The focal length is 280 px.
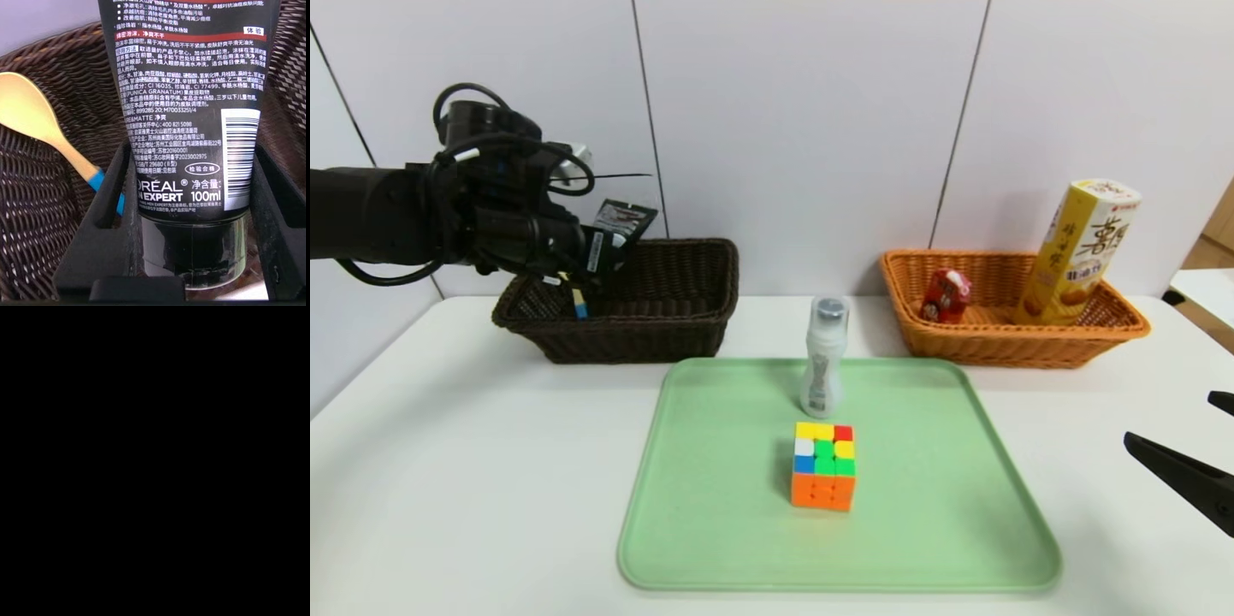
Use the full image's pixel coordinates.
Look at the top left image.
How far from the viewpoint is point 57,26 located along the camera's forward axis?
19.3 centimetres

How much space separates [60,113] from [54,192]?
71 millimetres

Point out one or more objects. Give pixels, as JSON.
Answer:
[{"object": "tube", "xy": [188, 106]}]

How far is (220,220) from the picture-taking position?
0.094m

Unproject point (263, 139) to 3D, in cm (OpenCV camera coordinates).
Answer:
(10.8, -1.3, 26.3)

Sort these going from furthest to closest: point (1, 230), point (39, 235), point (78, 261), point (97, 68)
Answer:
point (97, 68), point (39, 235), point (1, 230), point (78, 261)

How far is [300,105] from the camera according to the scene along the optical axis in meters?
0.259

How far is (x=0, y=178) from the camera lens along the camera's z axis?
0.602 feet

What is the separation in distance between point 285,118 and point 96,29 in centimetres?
19.4

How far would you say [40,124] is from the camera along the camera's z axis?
20.8 centimetres

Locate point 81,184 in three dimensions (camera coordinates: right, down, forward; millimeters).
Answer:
(-68, 31, 267)

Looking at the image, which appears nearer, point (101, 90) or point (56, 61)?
point (56, 61)

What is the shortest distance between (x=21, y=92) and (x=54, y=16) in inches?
2.23

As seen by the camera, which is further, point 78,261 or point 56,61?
point 56,61

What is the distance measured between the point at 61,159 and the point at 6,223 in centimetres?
9.2

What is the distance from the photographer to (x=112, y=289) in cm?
6.1

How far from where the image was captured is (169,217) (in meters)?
0.095

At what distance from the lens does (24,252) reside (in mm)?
178
